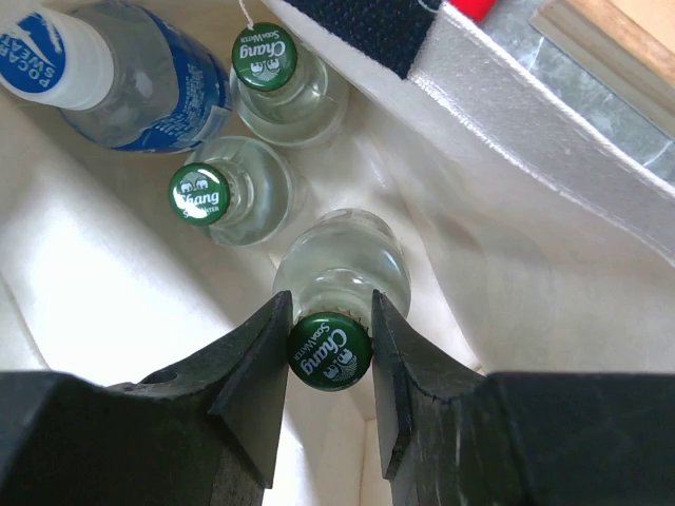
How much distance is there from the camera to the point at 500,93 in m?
0.09

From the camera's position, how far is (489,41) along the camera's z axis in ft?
0.28

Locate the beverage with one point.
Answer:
(329,353)

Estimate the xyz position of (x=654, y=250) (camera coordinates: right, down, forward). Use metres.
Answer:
(0.085, 0.000, 0.112)

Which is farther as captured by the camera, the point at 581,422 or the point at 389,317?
the point at 389,317

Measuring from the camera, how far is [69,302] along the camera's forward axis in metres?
0.17

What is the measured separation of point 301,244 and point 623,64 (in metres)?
0.28

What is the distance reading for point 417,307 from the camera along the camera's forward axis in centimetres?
35.6

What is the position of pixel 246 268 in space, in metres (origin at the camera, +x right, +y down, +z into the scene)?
(-0.078, 0.014, 0.327)

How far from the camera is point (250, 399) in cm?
4.1

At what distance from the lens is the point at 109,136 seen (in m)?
0.17

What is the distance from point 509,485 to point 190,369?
63 mm

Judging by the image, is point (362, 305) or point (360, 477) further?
point (362, 305)

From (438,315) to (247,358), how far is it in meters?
0.29

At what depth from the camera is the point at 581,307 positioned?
0.17 m

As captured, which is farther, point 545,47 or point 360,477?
point 545,47

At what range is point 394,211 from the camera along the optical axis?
34.2cm

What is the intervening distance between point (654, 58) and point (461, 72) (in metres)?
0.27

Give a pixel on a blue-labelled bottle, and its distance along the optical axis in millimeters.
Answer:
[63,54], 126 millimeters
